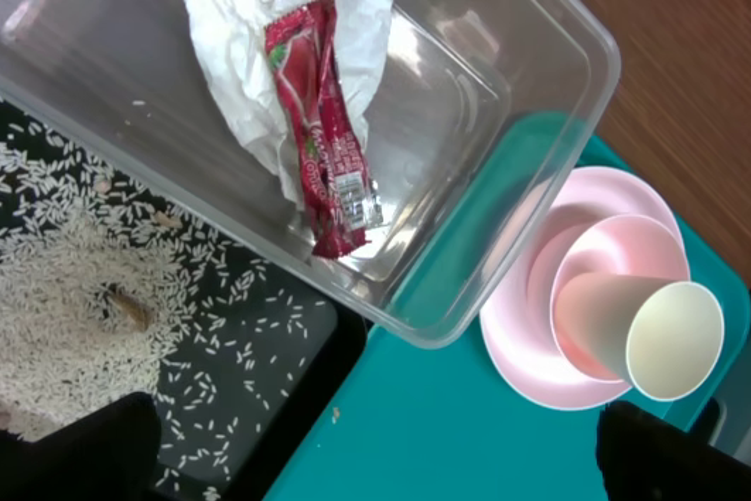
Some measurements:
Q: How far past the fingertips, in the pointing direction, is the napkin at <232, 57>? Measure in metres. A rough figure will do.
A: 0.19 m
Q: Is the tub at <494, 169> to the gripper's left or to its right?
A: right
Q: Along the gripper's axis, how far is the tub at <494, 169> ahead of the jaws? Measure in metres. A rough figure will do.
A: 0.24 m
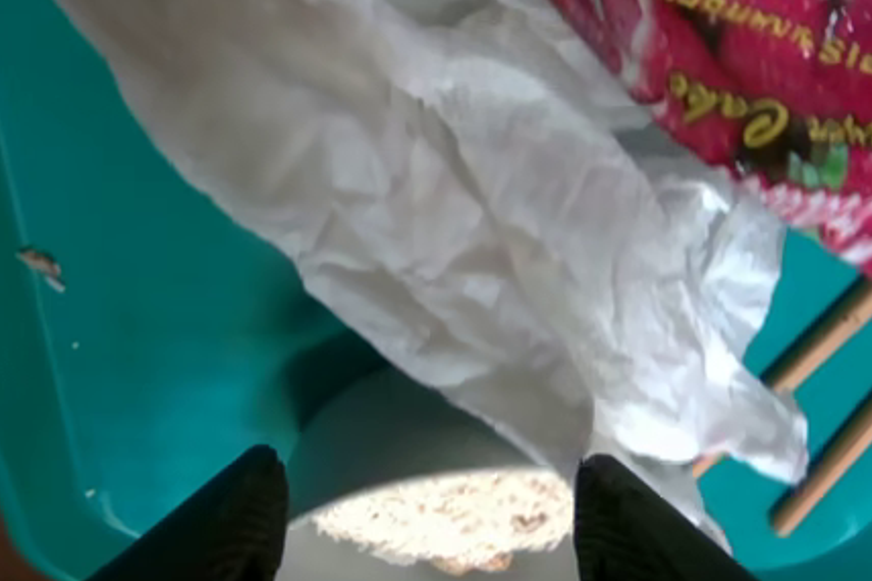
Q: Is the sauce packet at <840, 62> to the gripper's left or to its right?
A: right
